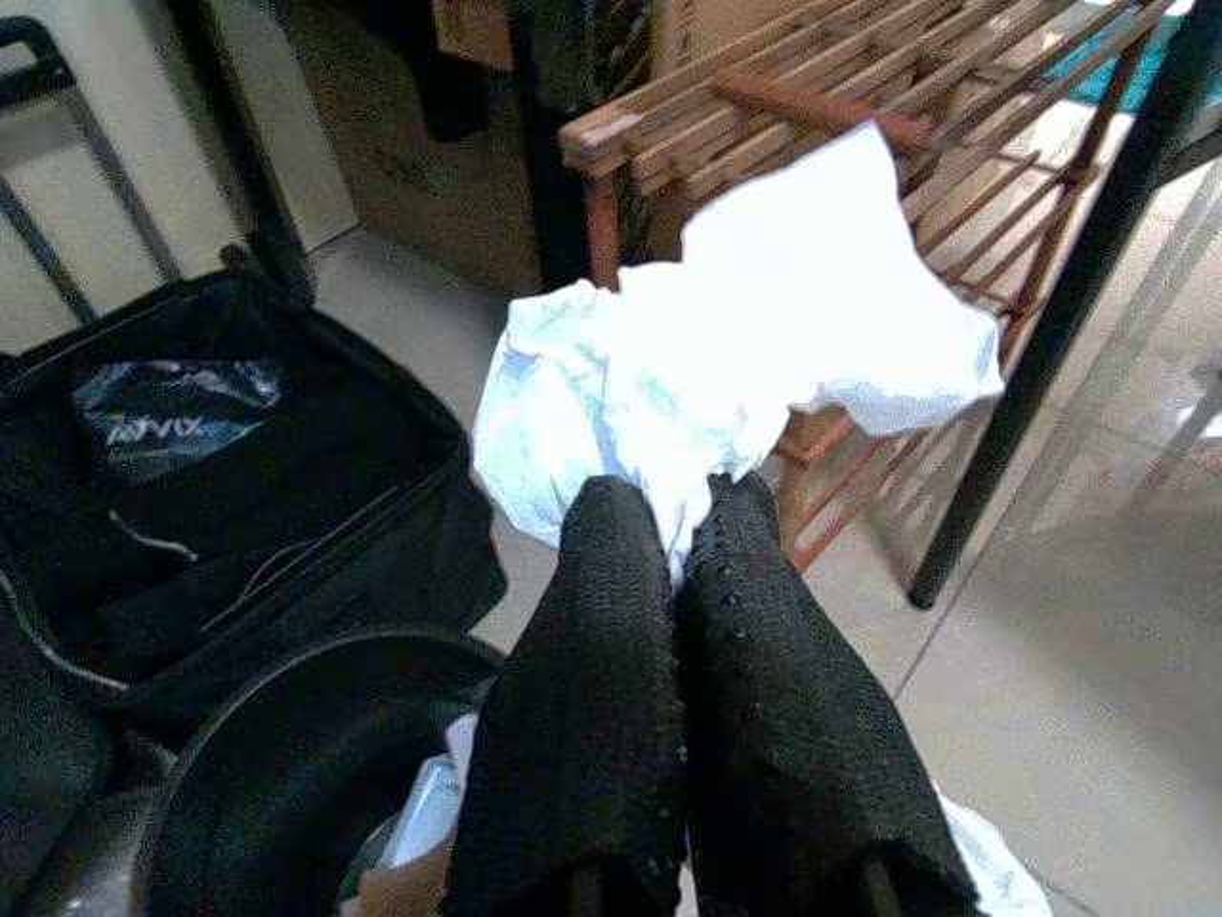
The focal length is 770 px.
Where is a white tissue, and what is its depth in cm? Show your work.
Pixel: (799, 300)
Edge pixels: (496, 500), (916, 253)
Apparent size = √((916 − 496)² + (500 − 253)²) = 487 px
Actual size ≈ 7.3 cm
Distance = focal length × actual size ÷ apparent size = 770 × 7.3 ÷ 487 = 11.5 cm
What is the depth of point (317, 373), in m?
0.806
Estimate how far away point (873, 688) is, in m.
0.064
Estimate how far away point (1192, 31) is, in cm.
37.9
